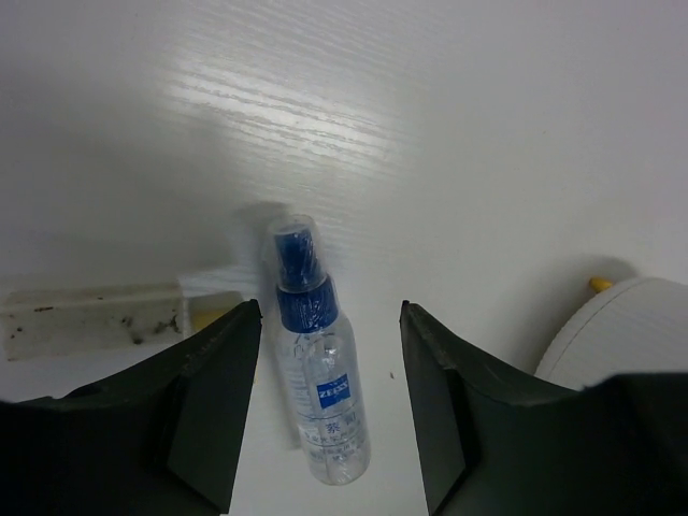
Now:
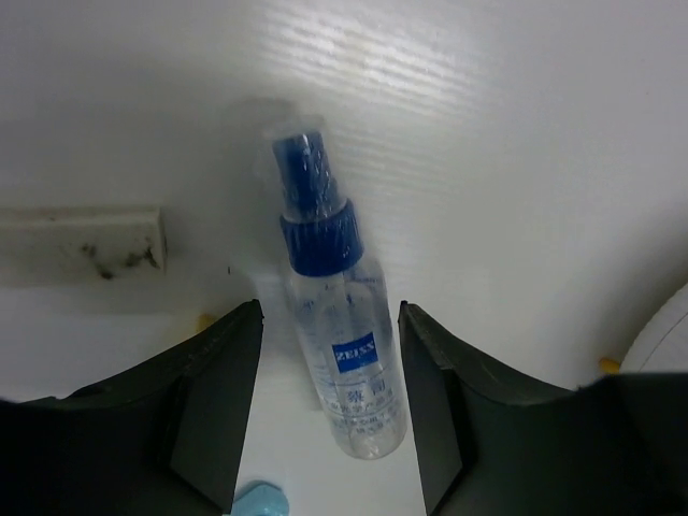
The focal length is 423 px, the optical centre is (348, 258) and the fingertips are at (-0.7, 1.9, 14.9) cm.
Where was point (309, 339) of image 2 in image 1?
[294, 383]
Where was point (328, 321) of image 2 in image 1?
[312, 366]
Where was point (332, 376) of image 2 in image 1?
[315, 412]
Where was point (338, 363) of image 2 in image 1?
[320, 400]
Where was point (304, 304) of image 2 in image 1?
[293, 355]
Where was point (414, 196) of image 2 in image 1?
[373, 266]
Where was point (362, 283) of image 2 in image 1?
[338, 336]
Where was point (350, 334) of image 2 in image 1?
[327, 377]
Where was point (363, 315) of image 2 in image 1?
[339, 361]
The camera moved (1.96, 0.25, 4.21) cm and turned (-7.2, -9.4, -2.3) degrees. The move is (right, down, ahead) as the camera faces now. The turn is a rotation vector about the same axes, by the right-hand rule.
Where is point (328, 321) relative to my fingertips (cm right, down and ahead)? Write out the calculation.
Match in image 1: (312, 366)
Lens distortion: small
With the camera's turn undone = (312, 366) rotated by (7.2, 9.4, 2.3) degrees = (379, 311)
Parallax in x = 379 - 328 = 51 px
Pixels from centre = 379 - 348 = 31 px
Depth = (focal length * move right - pixels from centre * move ahead) / parallax = (423 * 1.96 - 31 * 4.21) / 51 = (829.08 - 130.51) / 51 = 698.57 / 51 = 13.7 cm
Right of the camera = (x - centre x) * depth / focal length = (328 - 348) * 13.7 / 423 = -0.6 cm
Down from the camera = (y - centre y) * depth / focal length = (321 - 258) * 13.7 / 423 = 2.0 cm
From the fingertips = (right, down, depth) - fingertips = (-0.6, 2.0, 13.7) - (-0.7, 1.9, 14.9) = (0.1, 0.1, -1.2) cm
Between the fingers? yes
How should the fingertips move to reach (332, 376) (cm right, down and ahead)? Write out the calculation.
Match in image 1: (315, 412)
Lens distortion: small
With the camera's turn undone = (315, 412) rotated by (7.2, 9.4, 2.3) degrees = (380, 354)
Parallax in x = 380 - 332 = 48 px
Pixels from centre = 380 - 348 = 32 px
Depth = (focal length * move right - pixels from centre * move ahead) / parallax = (423 * 1.96 - 32 * 4.21) / 48 = (829.08 - 134.72) / 48 = 694.36 / 48 = 14.5 cm
Right of the camera = (x - centre x) * depth / focal length = (332 - 348) * 14.5 / 423 = -0.5 cm
Down from the camera = (y - centre y) * depth / focal length = (376 - 258) * 14.5 / 423 = 4.0 cm
From the fingertips = (right, down, depth) - fingertips = (-0.5, 4.0, 14.5) - (-0.7, 1.9, 14.9) = (0.2, 2.1, -0.4) cm
Between the fingers? maybe
